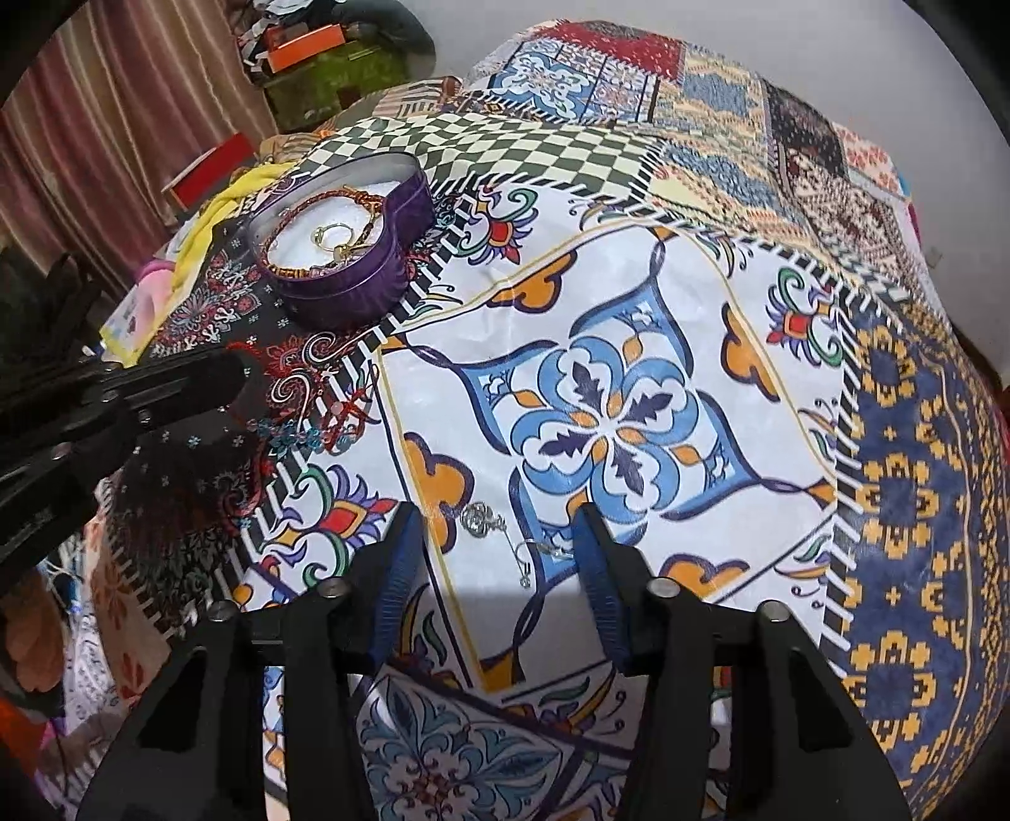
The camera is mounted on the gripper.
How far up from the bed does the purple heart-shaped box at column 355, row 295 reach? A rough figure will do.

0.03 m

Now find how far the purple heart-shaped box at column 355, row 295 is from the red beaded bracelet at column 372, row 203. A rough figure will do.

0.06 m

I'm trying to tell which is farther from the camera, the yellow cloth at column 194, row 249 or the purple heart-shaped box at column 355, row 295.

The yellow cloth

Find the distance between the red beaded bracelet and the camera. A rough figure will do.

0.17 m

